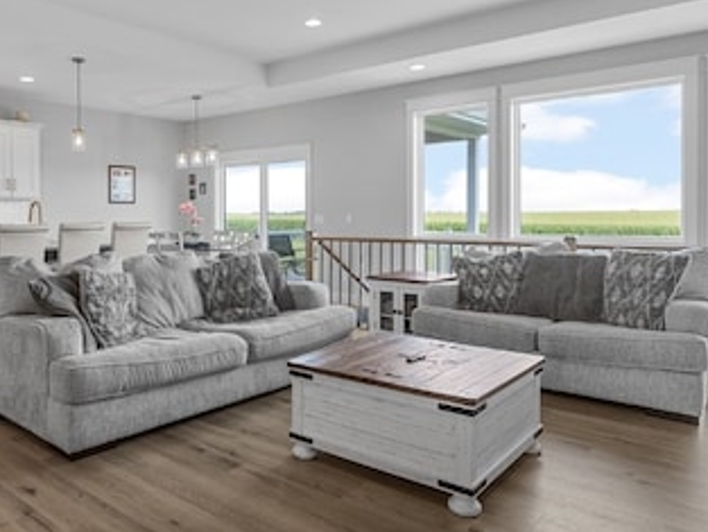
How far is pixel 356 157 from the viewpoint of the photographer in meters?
7.34

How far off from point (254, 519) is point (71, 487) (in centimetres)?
83

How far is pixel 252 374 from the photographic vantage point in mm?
3618

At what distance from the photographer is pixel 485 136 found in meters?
6.50

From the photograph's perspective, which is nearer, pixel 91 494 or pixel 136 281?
pixel 91 494

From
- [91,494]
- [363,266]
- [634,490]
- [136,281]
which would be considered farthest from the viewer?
[363,266]

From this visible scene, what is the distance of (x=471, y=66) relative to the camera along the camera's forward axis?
6182 millimetres

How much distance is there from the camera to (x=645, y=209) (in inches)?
229

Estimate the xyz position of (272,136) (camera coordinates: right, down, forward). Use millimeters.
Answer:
(-1207, -1844, 8124)

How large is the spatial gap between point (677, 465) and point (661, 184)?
333 cm

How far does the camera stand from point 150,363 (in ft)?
9.52

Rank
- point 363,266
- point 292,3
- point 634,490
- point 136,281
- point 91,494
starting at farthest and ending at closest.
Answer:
point 363,266 → point 292,3 → point 136,281 → point 634,490 → point 91,494

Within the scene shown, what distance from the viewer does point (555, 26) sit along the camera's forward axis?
4.98 metres

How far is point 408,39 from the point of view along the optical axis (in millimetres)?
5681

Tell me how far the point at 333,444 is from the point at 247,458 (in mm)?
421

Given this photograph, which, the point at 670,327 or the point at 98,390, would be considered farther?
the point at 670,327

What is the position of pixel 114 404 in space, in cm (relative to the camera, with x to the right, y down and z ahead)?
(-120, 68, 279)

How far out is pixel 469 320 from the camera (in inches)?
172

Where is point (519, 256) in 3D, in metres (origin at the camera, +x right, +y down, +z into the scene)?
(1.17, -0.09, 4.69)

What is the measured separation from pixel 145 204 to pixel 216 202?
1.13 meters

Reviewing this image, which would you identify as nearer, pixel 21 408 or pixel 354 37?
pixel 21 408

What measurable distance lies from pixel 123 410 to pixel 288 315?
1512mm

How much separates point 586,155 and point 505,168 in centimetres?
73
